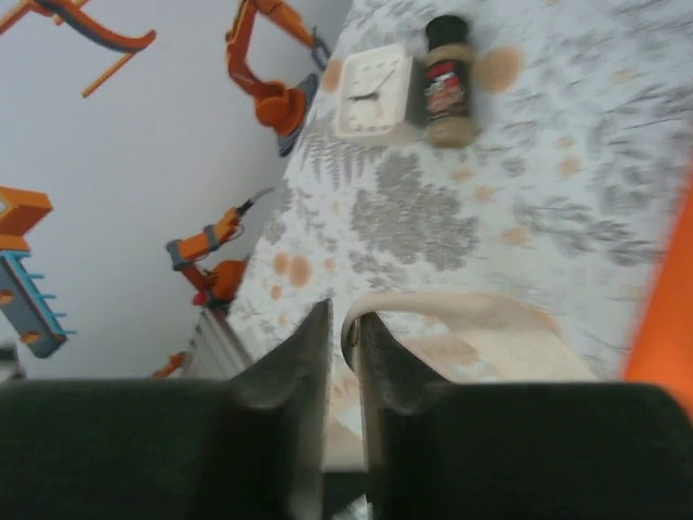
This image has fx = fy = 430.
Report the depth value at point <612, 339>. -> Depth: 28.6cm.
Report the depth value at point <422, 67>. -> Depth: 37.4cm.
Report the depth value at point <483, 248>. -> Depth: 35.7cm.
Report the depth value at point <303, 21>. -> Depth: 54.2cm.
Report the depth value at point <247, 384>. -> Depth: 7.7cm.
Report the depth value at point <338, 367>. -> Depth: 46.6cm.
